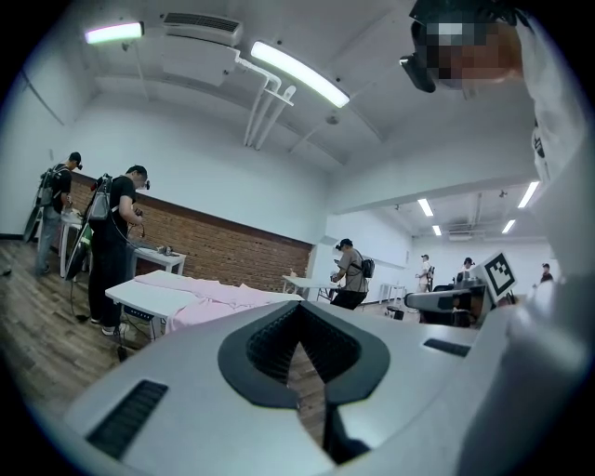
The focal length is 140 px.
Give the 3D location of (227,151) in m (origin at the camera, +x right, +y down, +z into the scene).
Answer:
(-1.177, -1.419, 2.026)

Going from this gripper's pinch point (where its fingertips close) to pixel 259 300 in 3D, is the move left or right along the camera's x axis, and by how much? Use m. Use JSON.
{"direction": "left", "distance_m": 0.253}

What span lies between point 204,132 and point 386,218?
200.40 inches

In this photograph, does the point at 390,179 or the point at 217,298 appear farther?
the point at 390,179

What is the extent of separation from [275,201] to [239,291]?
1814 mm

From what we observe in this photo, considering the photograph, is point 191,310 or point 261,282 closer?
point 191,310

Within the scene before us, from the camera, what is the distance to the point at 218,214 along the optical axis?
2.028 metres

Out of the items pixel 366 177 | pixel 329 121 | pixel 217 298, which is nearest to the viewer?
pixel 217 298

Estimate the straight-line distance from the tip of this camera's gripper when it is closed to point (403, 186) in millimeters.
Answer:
2107

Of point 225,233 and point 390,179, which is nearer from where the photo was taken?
point 390,179

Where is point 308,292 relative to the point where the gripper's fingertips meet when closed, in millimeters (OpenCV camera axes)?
(220, 1079, 2466)

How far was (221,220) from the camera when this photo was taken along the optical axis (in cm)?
213.6

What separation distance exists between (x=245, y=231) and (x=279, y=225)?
1.956 feet

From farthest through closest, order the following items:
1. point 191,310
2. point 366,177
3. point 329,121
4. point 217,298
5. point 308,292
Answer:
point 308,292 > point 366,177 > point 329,121 > point 217,298 > point 191,310

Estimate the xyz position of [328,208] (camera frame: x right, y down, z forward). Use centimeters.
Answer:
(66.0, -52.4, 278.7)

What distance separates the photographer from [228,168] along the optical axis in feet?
6.767

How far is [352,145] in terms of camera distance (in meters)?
2.227

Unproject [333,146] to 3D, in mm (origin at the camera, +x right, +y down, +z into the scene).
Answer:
(701, -1674, 2352)

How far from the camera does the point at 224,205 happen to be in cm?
206.6

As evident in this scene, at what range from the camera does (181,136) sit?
1637 mm

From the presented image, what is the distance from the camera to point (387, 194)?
5.666 feet

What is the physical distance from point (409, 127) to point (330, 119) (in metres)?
1.248

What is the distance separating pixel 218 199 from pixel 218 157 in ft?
2.379

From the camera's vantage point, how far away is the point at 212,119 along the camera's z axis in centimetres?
184.0

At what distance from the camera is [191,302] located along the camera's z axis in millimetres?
582

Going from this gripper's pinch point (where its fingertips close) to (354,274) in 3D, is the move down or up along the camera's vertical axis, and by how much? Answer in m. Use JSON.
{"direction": "down", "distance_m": 0.518}

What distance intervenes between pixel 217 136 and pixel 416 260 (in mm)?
7229
